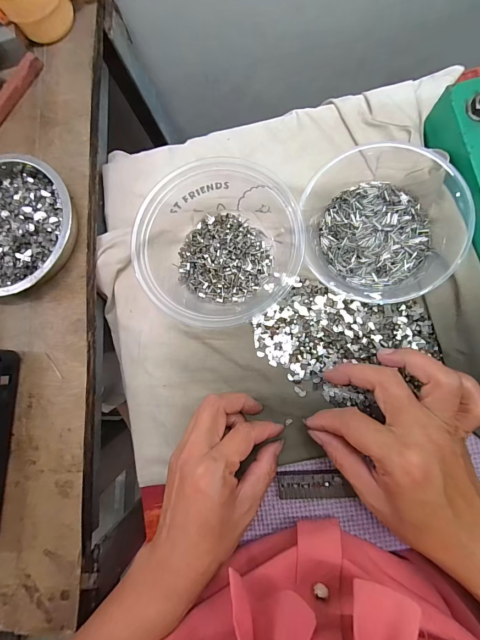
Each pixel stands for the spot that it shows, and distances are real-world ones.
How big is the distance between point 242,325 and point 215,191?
14.1 centimetres

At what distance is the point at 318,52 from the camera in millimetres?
424

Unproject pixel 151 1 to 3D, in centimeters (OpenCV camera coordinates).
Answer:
(-10.9, -39.4, 36.8)

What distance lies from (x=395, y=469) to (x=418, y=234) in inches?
7.05

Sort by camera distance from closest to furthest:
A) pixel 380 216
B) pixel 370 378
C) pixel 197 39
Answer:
1. pixel 370 378
2. pixel 380 216
3. pixel 197 39

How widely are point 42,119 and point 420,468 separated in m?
0.427

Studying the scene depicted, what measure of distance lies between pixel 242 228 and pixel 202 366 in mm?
133

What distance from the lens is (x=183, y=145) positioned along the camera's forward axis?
0.320m

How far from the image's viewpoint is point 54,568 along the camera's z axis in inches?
10.64

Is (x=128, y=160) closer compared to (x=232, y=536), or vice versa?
(x=232, y=536)

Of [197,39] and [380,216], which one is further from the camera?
[197,39]

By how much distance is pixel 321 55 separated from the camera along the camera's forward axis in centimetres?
42.8

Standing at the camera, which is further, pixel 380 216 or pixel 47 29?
pixel 47 29

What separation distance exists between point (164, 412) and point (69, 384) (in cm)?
8.4

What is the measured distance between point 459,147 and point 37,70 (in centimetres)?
39.7

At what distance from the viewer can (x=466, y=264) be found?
0.789 ft

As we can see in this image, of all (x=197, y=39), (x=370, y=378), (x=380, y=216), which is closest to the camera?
(x=370, y=378)

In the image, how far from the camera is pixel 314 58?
0.431m

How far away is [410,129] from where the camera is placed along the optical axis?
0.272 metres

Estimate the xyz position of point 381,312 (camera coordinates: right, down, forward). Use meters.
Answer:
(0.118, -0.007, 0.264)

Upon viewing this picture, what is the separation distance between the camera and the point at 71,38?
30.5 cm

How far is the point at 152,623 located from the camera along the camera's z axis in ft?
0.706

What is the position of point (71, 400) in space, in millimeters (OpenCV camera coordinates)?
(-143, 67, 276)
